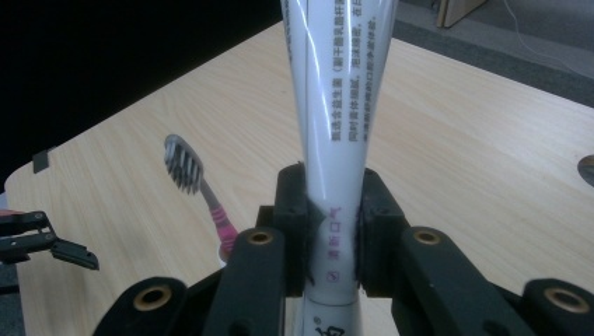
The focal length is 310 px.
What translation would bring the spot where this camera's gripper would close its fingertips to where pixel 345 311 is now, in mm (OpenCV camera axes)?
(5, 35, -25)

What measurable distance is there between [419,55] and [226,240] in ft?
1.338

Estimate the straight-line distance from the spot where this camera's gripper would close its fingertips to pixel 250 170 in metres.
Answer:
0.265

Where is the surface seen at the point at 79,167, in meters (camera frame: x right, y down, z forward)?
(-0.308, -0.001, 0.428)

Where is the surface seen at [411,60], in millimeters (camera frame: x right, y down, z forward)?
(170, -158, 449)

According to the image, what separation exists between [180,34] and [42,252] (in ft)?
1.292

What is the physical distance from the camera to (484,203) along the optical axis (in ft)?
0.967

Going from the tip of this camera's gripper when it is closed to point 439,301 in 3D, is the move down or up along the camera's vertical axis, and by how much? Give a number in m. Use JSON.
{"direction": "down", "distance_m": 0.016}

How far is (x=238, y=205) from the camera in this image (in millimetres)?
340

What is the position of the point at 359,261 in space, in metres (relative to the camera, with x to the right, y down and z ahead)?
(0.017, 0.025, 0.082)

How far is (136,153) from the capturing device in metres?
0.425

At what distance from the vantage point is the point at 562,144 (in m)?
0.321

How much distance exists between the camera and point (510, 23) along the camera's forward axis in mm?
1540

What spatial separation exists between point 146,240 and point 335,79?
0.329 m

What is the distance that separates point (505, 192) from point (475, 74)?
0.191m

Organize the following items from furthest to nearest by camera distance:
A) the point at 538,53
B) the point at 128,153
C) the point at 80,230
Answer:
the point at 538,53 > the point at 128,153 > the point at 80,230

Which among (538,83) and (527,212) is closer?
(527,212)

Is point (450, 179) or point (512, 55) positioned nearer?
point (450, 179)

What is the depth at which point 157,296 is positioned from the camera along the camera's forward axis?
0.058 m

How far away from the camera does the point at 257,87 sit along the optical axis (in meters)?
0.471

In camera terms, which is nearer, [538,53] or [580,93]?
[580,93]

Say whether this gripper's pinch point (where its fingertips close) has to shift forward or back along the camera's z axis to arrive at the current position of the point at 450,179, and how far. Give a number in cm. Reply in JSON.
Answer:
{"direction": "forward", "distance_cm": 20.4}

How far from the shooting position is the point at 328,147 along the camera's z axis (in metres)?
0.078

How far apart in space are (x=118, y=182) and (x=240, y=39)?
0.377m

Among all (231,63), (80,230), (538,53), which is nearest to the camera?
(80,230)

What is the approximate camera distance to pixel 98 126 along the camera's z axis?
18.87 inches

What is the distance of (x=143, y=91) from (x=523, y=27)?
1788mm
